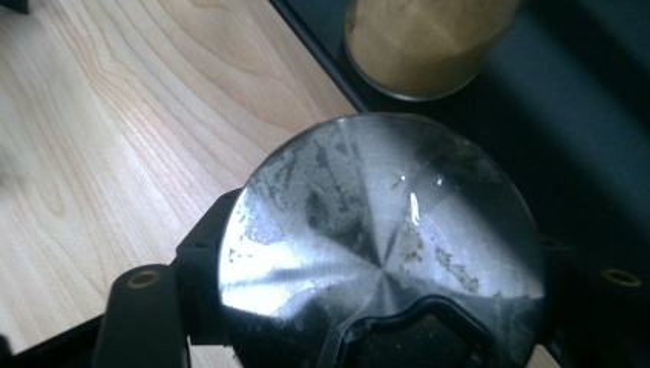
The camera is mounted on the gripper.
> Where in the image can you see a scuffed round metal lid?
column 384, row 230
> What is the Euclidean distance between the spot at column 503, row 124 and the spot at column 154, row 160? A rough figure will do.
22 cm
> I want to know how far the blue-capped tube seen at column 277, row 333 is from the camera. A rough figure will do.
This image doesn't seem to have a blue-capped tube in it.
